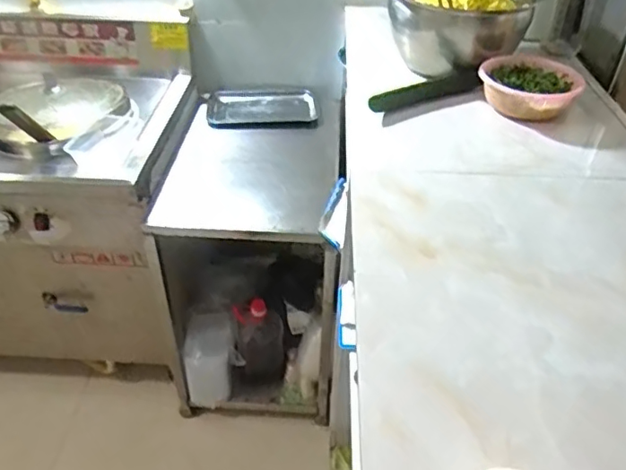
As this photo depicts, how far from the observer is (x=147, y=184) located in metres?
1.195

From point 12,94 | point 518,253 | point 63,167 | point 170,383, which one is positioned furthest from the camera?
point 170,383

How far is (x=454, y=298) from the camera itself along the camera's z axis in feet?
2.136

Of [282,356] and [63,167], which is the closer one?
[63,167]

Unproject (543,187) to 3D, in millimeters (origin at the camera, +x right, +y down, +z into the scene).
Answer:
(336, -68, 819)

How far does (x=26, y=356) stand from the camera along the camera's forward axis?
1490 mm

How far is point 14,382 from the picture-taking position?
1563 mm

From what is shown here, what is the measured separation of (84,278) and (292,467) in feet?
2.380

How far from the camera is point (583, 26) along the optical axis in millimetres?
1174

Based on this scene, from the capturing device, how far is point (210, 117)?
4.804ft

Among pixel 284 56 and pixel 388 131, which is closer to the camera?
pixel 388 131

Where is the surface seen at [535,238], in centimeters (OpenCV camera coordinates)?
(29.2, 0.4, 73.9)

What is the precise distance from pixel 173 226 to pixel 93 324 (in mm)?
433

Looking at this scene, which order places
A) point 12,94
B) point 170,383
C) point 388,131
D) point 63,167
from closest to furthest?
point 388,131 < point 63,167 < point 12,94 < point 170,383

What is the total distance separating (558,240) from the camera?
733 mm

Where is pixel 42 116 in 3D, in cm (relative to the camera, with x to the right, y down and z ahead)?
(-58.3, -25.6, 121.6)

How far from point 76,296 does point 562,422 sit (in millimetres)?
1129

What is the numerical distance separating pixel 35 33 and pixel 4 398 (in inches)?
38.84

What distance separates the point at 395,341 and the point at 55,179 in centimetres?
82.1

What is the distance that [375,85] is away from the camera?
3.742 ft

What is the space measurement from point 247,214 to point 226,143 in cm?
26.9

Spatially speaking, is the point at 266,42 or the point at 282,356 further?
the point at 266,42

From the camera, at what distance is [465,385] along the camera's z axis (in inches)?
22.32
